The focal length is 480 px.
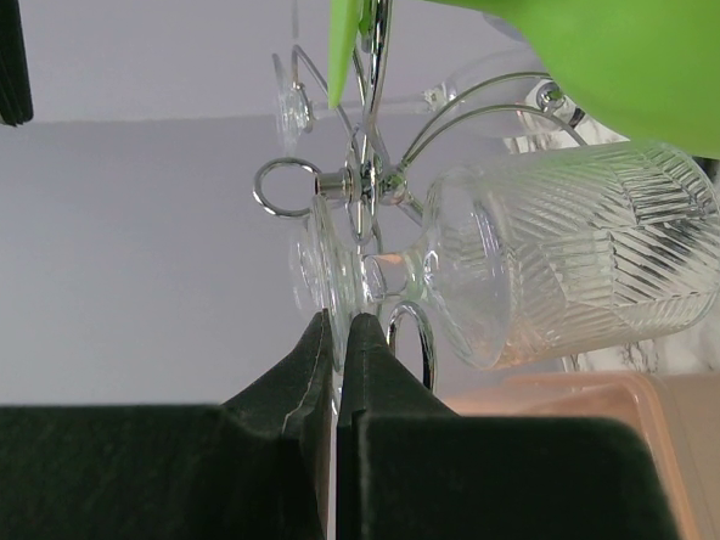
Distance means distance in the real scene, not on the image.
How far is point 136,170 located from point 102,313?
180mm

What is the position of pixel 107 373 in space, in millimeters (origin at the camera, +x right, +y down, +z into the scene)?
(-273, 112, 517)

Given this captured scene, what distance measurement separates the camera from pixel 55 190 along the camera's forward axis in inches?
22.32

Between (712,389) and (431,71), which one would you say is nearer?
(712,389)

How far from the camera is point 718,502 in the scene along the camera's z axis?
1.065 ft

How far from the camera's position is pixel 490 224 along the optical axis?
0.125 meters

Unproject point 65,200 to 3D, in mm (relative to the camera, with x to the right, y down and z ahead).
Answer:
(-349, -83, 565)

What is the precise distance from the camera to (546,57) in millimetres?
145

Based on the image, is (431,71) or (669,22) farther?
(431,71)

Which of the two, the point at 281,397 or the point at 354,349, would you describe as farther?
the point at 354,349

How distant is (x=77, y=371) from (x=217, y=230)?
0.708 feet

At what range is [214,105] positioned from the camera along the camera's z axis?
607mm

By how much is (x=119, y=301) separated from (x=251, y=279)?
5.80 inches

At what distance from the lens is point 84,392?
1.665 feet

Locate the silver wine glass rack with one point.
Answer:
(363, 187)

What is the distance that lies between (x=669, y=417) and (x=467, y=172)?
29.9cm

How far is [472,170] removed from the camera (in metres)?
0.137

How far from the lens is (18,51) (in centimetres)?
10.2
